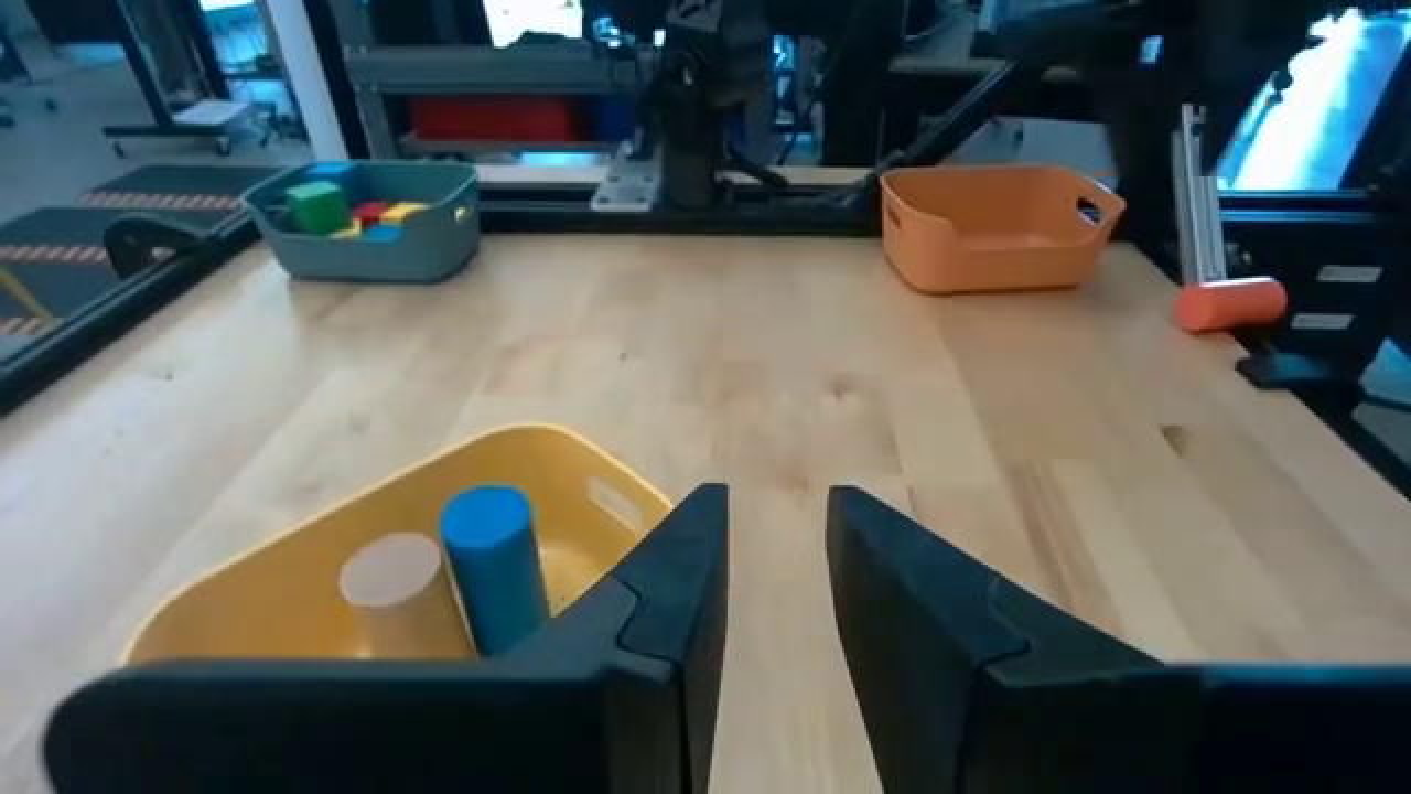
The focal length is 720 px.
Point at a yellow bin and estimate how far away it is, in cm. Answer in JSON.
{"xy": [267, 609], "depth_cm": 23.8}
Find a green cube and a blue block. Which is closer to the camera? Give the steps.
Green cube: pixel (320, 210), depth ≈ 50.6 cm
Blue block: pixel (488, 517), depth ≈ 23.9 cm
Compare the depths: 23.9 < 50.6
Closer: blue block
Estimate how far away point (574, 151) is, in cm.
219.9
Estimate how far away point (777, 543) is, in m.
0.31
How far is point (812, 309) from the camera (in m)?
0.49
